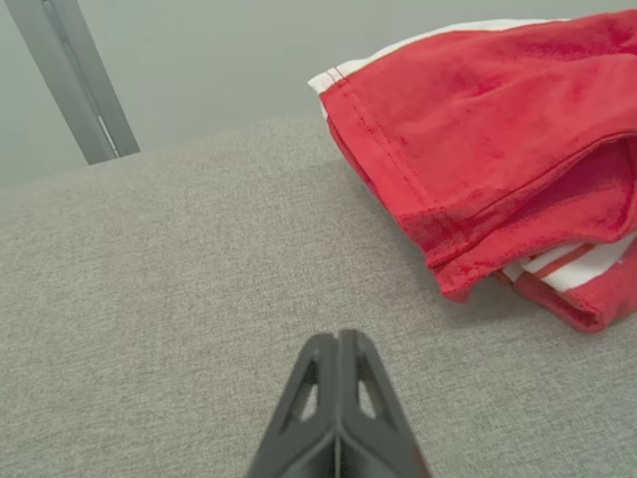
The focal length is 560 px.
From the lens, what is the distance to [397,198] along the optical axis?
0.787ft

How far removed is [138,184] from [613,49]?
279mm

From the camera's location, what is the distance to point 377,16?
0.67m

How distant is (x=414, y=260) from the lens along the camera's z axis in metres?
0.25

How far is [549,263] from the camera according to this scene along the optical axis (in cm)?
20.4

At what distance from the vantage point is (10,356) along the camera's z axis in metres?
0.25

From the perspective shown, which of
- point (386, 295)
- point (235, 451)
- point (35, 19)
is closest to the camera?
point (235, 451)

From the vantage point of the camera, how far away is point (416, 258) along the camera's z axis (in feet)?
0.83

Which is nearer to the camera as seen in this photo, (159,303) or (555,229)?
(555,229)

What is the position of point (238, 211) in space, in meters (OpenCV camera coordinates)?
(-0.044, -0.014, 0.311)

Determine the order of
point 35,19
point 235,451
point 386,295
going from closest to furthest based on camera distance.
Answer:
point 235,451 → point 386,295 → point 35,19

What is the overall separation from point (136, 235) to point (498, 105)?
0.20 meters

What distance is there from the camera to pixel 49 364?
241 mm

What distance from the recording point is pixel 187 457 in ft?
0.62

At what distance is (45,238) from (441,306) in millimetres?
240

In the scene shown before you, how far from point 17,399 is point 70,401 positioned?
1.07 inches

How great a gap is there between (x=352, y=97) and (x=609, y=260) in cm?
14.5

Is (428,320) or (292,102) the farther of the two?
(292,102)

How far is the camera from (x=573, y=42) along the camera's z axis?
254 millimetres

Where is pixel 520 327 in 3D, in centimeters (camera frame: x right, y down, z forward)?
(7.9, 3.5, 21.3)

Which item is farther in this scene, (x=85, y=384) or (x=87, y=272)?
(x=87, y=272)

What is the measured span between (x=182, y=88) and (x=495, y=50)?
19.53 inches

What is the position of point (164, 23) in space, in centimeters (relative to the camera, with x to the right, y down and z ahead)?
(-16.8, -23.4, 63.4)
